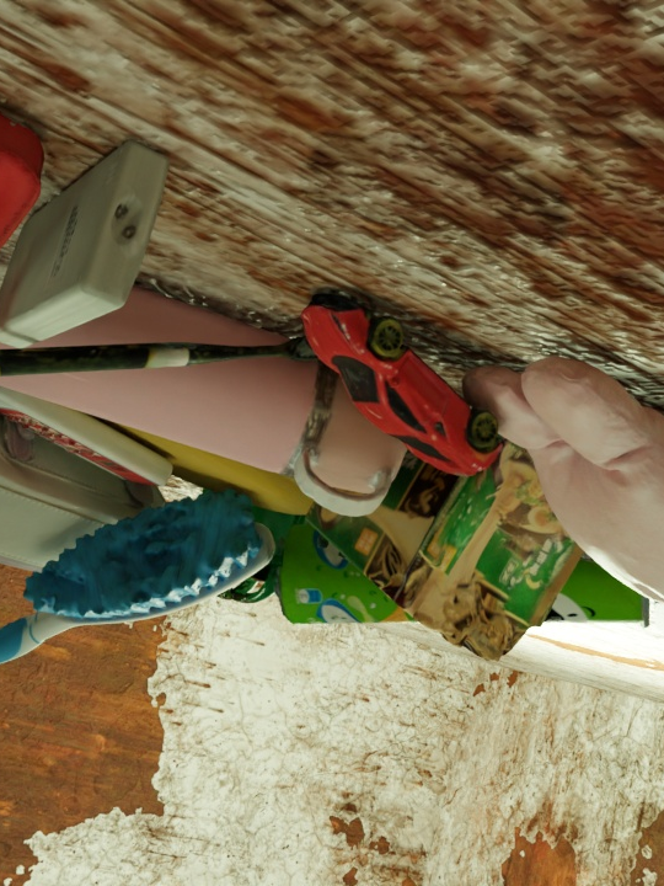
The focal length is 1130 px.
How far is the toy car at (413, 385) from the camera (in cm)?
48.6
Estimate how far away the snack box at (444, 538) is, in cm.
60.2
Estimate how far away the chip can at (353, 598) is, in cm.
73.7
